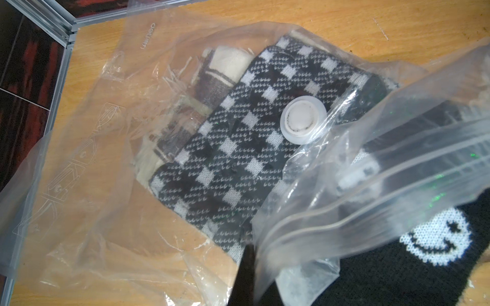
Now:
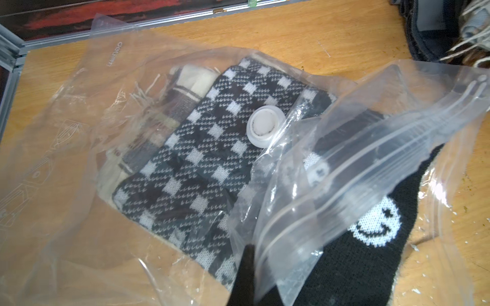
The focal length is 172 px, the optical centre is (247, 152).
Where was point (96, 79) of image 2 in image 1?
[132, 61]
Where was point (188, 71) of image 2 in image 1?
[221, 52]
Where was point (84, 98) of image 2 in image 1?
[121, 81]
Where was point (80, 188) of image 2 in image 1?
[119, 169]
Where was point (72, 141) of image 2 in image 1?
[112, 123]
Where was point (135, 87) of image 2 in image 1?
[167, 70]
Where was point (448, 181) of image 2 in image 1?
out of view
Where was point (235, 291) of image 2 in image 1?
on the gripper
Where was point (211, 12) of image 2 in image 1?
out of view
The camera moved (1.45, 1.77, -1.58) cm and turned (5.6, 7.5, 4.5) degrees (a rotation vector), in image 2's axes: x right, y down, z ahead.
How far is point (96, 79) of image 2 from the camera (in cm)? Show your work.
Match in image 1: (132, 61)
Lens distortion: small, but non-square pixels can throw off triangulation
Depth by eye ~ 33.4 cm
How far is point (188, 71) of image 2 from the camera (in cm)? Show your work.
Match in image 1: (221, 52)
Lens distortion: small, but non-square pixels can throw off triangulation
Depth by eye ~ 26.6 cm
